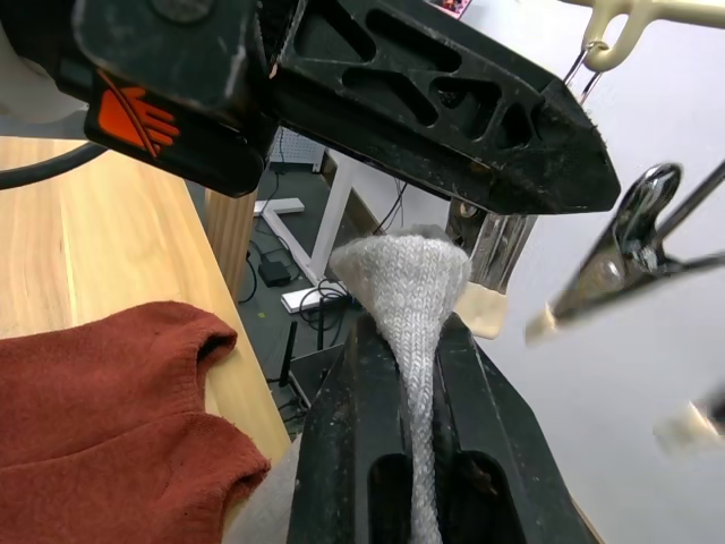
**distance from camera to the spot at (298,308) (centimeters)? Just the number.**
120.9

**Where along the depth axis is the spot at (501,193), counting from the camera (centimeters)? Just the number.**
8.5

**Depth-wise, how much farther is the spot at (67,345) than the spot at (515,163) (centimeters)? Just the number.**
17.3

